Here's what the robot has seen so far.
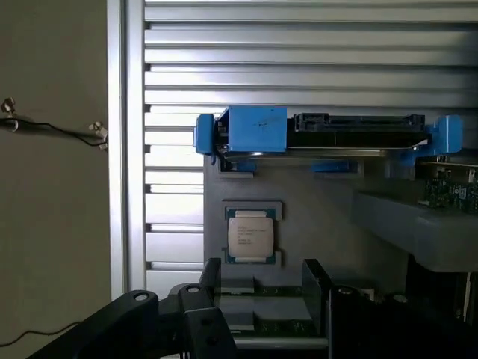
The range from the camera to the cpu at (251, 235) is 270 millimeters.
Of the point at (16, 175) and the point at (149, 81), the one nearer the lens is the point at (149, 81).
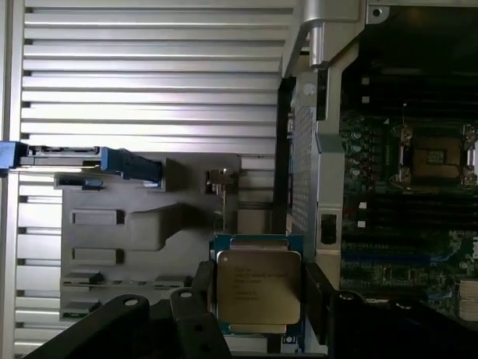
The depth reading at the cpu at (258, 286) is 141 millimeters.
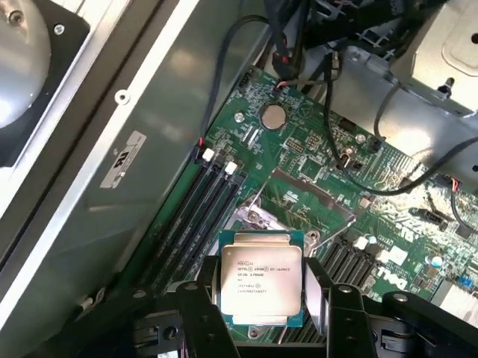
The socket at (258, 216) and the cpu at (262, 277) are 101 millimeters apart.
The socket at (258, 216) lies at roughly 238 millimeters from the camera.
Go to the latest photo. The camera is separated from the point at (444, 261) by 238 millimeters.
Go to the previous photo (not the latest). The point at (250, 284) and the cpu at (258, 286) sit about 4 millimeters from each other.
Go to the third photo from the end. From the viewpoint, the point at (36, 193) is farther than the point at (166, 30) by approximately 873 millimeters.
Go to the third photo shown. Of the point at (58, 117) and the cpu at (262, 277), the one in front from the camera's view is the cpu at (262, 277).
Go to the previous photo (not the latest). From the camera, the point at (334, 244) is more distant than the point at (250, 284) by 58 millimeters.
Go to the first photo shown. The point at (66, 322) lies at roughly 1179 millimeters from the camera.
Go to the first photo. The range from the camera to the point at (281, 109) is 127 millimeters.
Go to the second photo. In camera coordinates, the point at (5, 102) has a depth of 381 millimeters.
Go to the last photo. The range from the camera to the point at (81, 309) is 210 millimeters.
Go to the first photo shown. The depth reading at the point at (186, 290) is 106 millimeters.
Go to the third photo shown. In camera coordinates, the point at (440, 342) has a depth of 82 millimeters.
